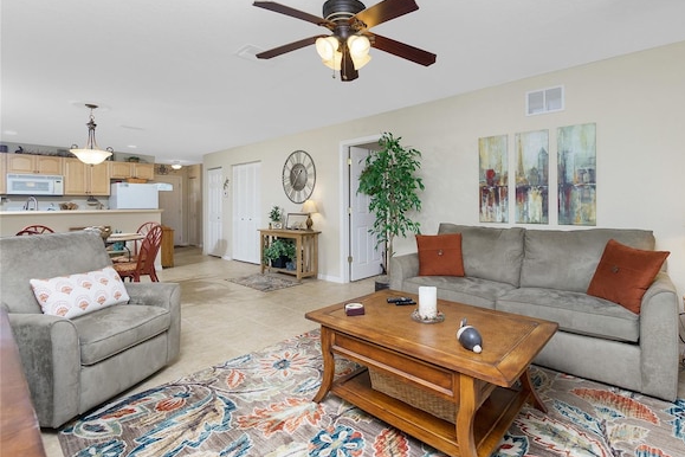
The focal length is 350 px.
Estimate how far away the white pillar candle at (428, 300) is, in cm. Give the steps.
Edge pixels: (427, 286), (427, 319)
Actual size: about 19.1 cm
Apparent size = 319 - 286 = 33 px
Distance from the camera = focal length * actual size / apparent size = 350 * 19.1 / 33 = 202.6 cm
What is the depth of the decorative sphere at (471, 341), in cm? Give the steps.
Edge pixels: (469, 325), (469, 351)
Actual size: about 11.8 cm
Apparent size = 351 - 325 = 26 px
Distance from the camera = focal length * actual size / apparent size = 350 * 11.8 / 26 = 158.8 cm
